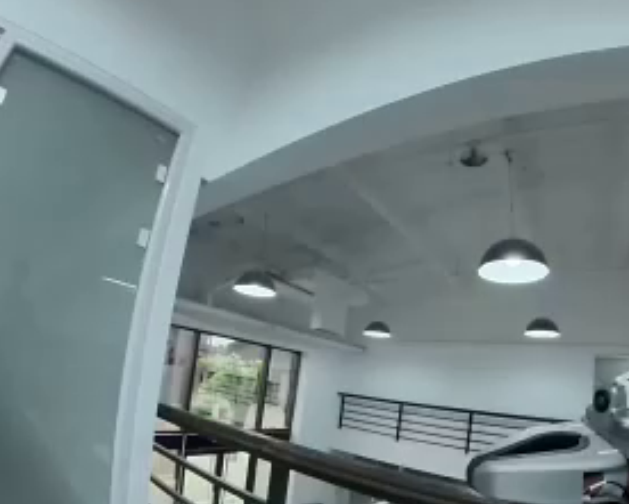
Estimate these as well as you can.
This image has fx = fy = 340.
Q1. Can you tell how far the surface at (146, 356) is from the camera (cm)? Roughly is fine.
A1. about 136 centimeters

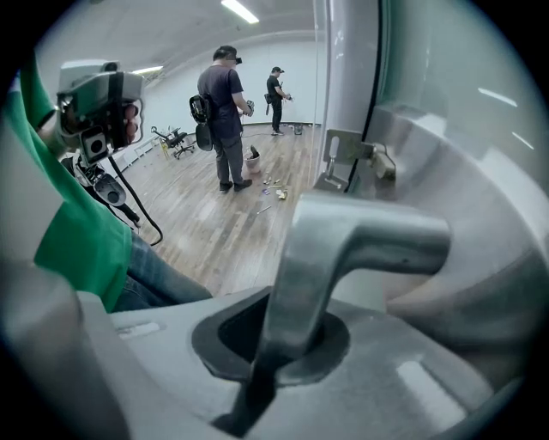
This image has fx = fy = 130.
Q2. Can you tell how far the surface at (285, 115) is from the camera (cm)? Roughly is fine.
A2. about 312 centimeters

